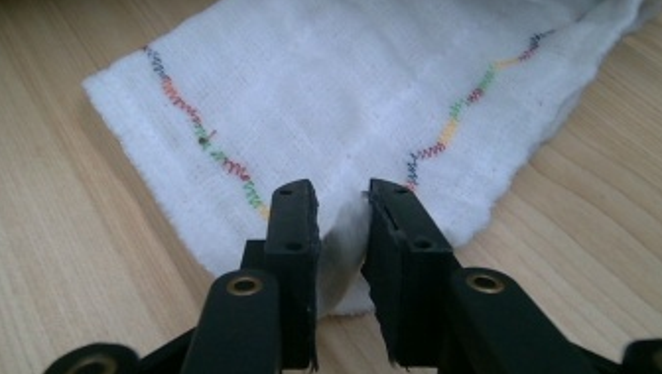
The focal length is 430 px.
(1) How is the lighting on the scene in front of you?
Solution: Somewhat dim and soft
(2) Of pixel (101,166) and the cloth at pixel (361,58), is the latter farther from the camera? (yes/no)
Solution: yes
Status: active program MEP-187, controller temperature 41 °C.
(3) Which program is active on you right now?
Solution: The active program is MEP-187.
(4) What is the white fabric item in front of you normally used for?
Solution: Wiping or drying things
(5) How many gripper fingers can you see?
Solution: I can see two gripper fingers.
